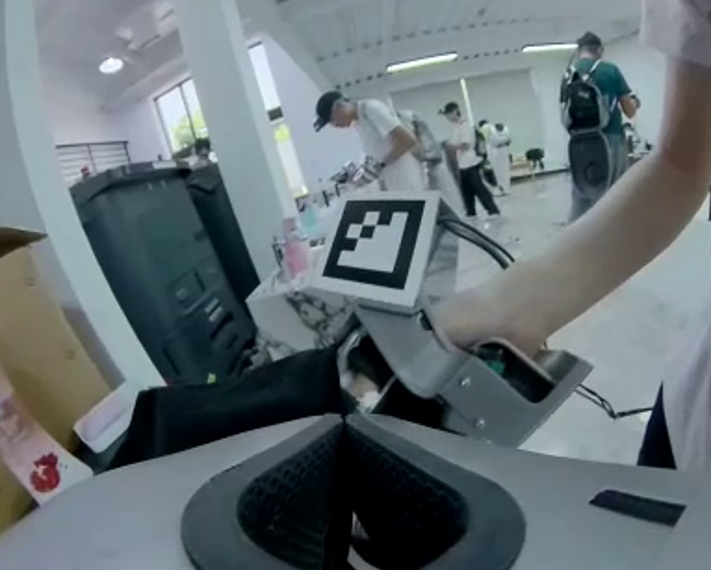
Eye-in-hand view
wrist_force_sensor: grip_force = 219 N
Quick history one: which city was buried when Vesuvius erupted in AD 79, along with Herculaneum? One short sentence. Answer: Pompeii was buried along with Herculaneum in that eruption.
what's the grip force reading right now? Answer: 219 N
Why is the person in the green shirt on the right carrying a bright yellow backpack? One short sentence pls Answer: The backpack isn't yellow, it's mostly black and grey, and the photo doesn't show why they're carrying it.
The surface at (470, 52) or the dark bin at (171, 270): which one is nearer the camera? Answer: Between the surface at (470, 52) and the dark bin at (171, 270), the one closer to the camera is the dark bin at (171, 270).
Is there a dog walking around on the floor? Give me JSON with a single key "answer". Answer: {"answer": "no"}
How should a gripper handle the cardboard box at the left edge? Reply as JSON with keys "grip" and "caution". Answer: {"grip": "hold opposite sides with light, even pressure", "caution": "don't squeeze hard or pull on the flaps, the cardboard can crush or tear"}
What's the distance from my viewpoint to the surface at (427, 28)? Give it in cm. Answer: The distance between the lens and the surface at (427, 28) is 312.7 centimeters.
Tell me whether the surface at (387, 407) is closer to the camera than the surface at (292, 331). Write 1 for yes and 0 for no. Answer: 1
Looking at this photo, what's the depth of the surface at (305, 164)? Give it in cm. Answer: Judging by eye, the surface at (305, 164) is 503.0 centimeters from the camera.
